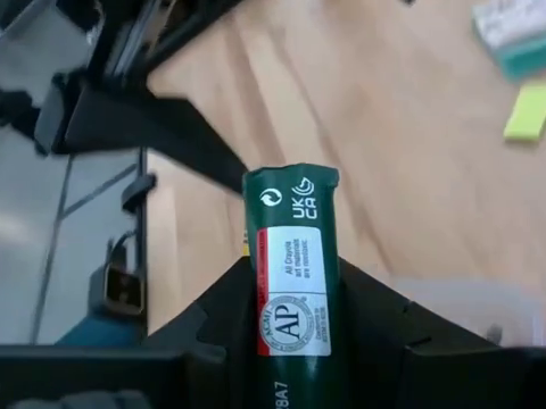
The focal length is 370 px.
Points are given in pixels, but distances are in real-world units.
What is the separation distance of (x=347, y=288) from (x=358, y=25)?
38.1 cm

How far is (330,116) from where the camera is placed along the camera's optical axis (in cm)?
35.4

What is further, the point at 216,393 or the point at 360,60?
the point at 360,60

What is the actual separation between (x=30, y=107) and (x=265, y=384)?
0.751 meters

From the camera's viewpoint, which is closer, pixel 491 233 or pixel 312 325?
pixel 312 325

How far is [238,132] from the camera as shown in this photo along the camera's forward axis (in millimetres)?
416

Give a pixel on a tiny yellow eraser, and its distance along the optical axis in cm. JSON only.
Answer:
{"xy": [532, 110], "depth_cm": 25.3}

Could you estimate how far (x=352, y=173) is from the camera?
31.2 cm

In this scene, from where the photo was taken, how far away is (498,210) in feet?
0.789

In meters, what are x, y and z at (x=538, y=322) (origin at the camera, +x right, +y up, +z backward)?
(0.142, -0.063, -0.204)

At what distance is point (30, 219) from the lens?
2.527m

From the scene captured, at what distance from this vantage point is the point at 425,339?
61mm

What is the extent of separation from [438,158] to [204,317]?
10.09 inches

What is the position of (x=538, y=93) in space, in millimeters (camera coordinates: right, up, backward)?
(179, 75, -257)

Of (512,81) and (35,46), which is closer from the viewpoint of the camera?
(512,81)

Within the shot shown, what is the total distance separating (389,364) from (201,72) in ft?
1.721

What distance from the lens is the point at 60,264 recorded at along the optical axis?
2038 millimetres

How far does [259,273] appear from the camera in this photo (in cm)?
8.7
